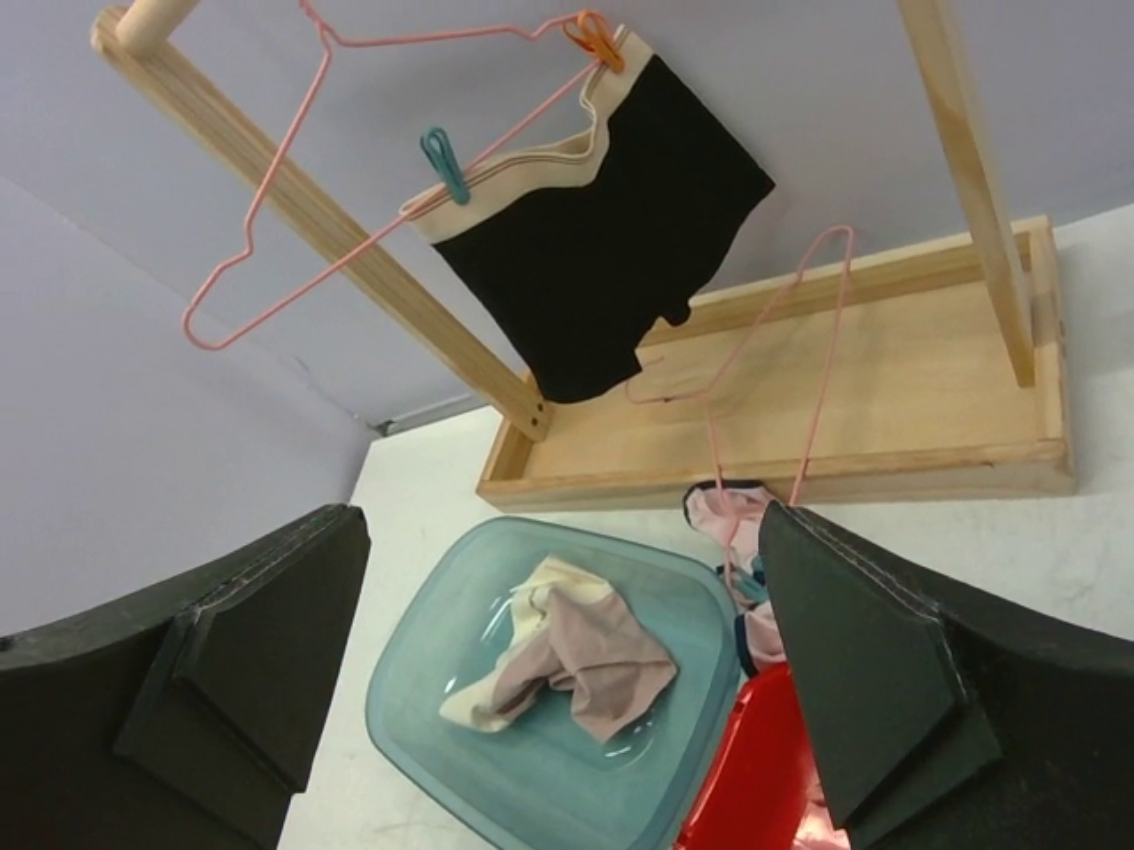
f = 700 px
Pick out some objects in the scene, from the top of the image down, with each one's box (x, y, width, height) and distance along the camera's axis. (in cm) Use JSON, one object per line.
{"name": "wooden drying rack", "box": [92, 0, 982, 510], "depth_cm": 58.7}
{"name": "pink wire hanger", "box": [181, 0, 439, 351], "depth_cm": 53.4}
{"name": "orange clothespin", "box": [563, 11, 62, 62], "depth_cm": 53.4}
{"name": "black cloth", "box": [434, 55, 340, 349], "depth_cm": 59.4}
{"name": "teal clothespin", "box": [420, 128, 51, 77], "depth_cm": 51.0}
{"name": "blue plastic basin", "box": [367, 517, 372, 333], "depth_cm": 60.7}
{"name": "beige cloth", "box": [439, 556, 238, 186], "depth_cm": 60.7}

